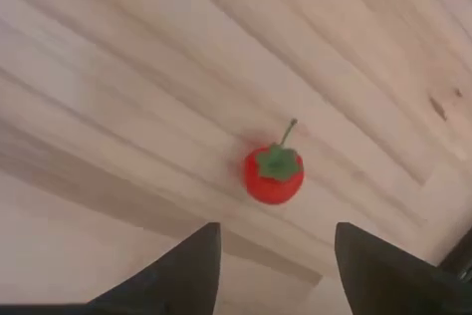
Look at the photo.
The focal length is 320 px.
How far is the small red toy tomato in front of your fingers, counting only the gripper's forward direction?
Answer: The fingertips would come level with the small red toy tomato after a forward move of 9.0 centimetres.
